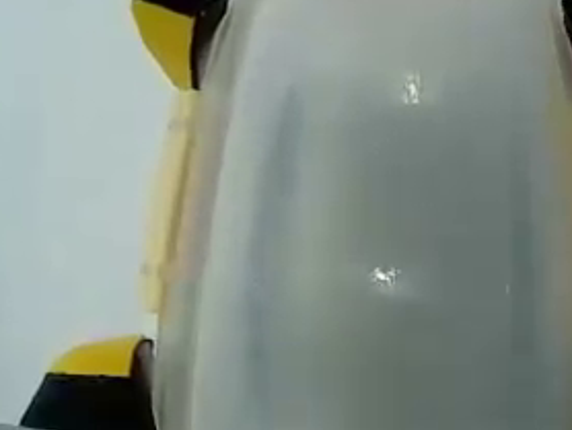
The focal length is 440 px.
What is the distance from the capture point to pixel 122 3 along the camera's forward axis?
0.834 feet

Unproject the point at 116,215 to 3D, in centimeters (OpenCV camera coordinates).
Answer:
(-8.7, 0.3, 21.1)

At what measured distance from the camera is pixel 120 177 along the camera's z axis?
0.706 feet

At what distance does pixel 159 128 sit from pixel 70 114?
0.244 feet

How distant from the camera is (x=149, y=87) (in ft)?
0.737

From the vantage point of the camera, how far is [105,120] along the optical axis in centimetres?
22.9

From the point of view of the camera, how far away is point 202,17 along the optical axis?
0.380ft

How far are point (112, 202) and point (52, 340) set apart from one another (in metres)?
0.085

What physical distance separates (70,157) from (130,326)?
0.103m

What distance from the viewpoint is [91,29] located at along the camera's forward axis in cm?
25.6

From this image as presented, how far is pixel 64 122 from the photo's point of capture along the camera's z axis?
0.240 meters

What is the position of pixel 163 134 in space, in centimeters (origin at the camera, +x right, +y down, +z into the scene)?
(-6.3, -3.8, 21.3)

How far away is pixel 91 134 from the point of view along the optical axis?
0.230 m

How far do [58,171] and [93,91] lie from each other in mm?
51

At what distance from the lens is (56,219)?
0.224 meters

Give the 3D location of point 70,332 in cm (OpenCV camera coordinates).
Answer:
(-11.5, 6.4, 20.4)

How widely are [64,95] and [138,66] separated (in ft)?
0.198
